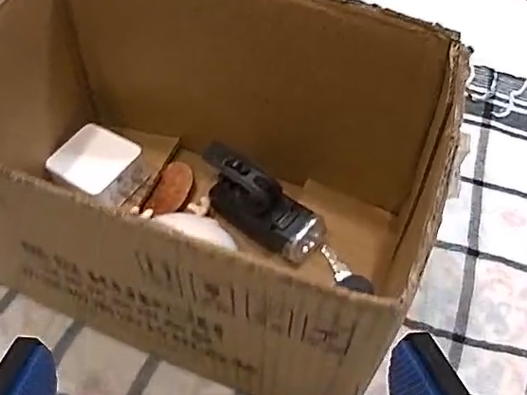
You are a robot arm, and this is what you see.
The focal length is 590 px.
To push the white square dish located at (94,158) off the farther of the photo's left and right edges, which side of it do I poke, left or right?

Left

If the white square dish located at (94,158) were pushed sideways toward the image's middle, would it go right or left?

Right

